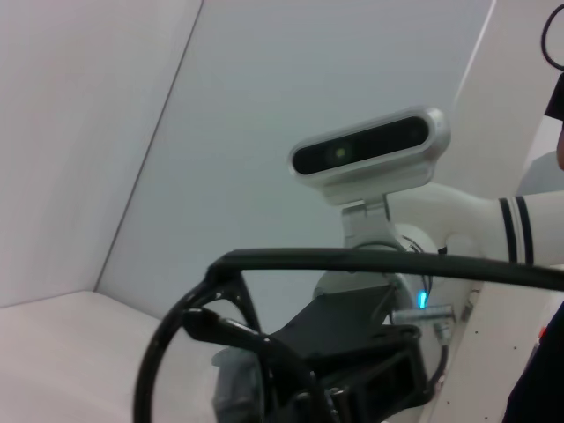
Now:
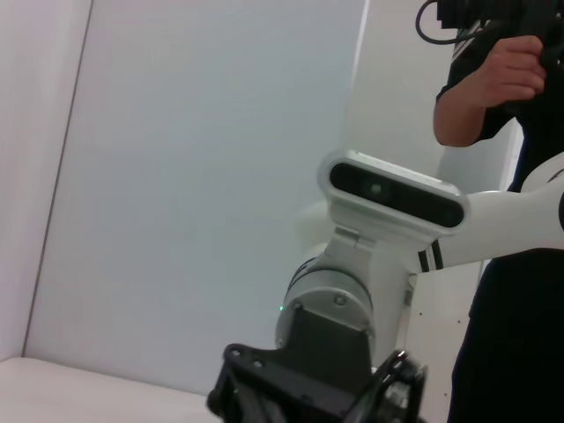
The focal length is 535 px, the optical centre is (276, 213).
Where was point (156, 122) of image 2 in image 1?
[258, 88]
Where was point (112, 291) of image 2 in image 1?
[188, 246]
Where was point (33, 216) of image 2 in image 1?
[128, 160]
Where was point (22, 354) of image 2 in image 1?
[94, 290]
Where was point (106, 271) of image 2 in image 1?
[185, 226]
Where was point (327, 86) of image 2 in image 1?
[437, 77]
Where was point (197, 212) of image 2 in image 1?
[282, 184]
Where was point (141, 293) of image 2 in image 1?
[215, 253]
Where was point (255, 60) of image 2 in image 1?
[367, 40]
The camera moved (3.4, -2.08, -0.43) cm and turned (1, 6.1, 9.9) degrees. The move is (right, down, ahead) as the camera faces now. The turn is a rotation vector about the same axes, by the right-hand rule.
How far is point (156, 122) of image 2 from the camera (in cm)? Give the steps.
In image 1: (258, 88)
Lens distortion: small
Corrected for the turn = (258, 88) rotated by (-1, -6.1, -9.9) degrees = (180, 106)
Disparity in x = 180 - 156 = 24 px
Pixels from centre = 180 - 276 = -96 px
Depth = (focal length * move right - pixels from centre * move ahead) / disparity = (535 * 3.4 - (-96) * (-0.43)) / 24 = (1819 - 41.28) / 24 = 1777.72 / 24 = 74.1 cm
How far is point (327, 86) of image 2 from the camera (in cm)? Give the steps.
In image 1: (437, 77)
Lens distortion: small
Corrected for the turn = (437, 77) rotated by (-1, -6.1, -9.9) degrees = (352, 70)
Disparity in x = 352 - 327 = 25 px
Pixels from centre = 352 - 276 = 76 px
Depth = (focal length * move right - pixels from centre * move ahead) / disparity = (535 * 3.4 - 76 * (-0.43)) / 25 = (1819 - (-32.68)) / 25 = 1851.68 / 25 = 74.1 cm
